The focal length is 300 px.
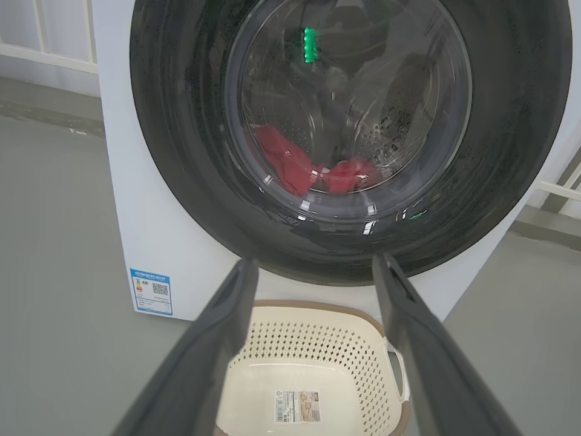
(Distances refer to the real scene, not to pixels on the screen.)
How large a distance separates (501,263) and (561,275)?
251mm

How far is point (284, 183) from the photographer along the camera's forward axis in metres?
0.44

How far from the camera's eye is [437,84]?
13.18 inches

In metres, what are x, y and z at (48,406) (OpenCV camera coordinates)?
(-0.329, 0.256, 0.428)

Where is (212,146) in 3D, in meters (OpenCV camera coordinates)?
(-0.091, -0.084, 0.360)

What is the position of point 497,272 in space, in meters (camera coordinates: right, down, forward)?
(0.655, 0.174, 0.875)

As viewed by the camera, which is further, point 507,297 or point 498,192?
point 507,297

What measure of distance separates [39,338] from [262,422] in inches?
14.77

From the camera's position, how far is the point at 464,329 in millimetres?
662

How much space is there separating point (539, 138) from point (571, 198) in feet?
4.29

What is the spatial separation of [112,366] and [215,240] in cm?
25.9

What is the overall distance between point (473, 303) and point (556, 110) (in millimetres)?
617

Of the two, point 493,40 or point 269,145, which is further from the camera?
point 269,145

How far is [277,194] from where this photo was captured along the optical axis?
413 mm

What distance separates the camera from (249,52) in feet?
1.10

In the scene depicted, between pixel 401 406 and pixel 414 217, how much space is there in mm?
254

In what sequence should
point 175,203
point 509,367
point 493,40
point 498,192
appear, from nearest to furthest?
point 493,40 < point 498,192 < point 175,203 < point 509,367

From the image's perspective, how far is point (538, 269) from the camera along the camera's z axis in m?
0.93

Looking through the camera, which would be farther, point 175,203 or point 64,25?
point 64,25

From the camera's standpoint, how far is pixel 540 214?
1189 mm

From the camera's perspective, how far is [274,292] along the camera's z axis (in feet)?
1.64

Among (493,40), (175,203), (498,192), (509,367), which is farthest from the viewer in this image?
(509,367)

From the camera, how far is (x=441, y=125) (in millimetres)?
356
